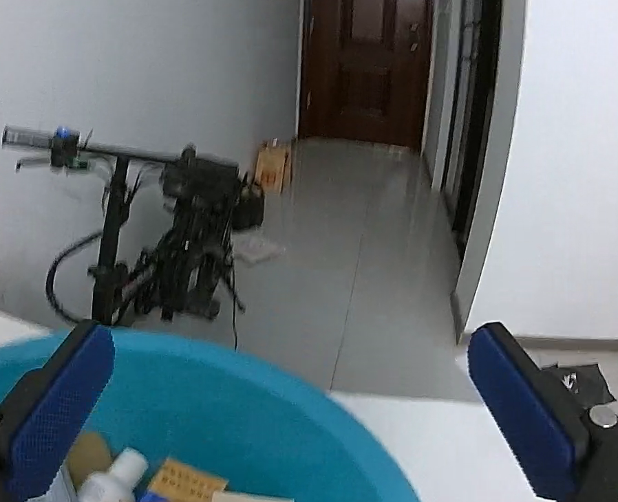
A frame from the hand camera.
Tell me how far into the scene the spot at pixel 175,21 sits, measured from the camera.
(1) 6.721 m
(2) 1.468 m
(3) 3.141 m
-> 2
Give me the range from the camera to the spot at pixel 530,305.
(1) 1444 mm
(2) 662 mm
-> 1
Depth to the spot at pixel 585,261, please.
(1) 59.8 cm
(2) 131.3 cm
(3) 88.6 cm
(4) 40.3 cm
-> 2
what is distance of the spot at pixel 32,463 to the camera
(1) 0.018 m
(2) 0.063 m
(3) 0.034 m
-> 2
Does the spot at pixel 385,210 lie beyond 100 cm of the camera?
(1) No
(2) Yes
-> 2
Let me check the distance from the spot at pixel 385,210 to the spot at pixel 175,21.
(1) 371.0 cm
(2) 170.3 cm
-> 2
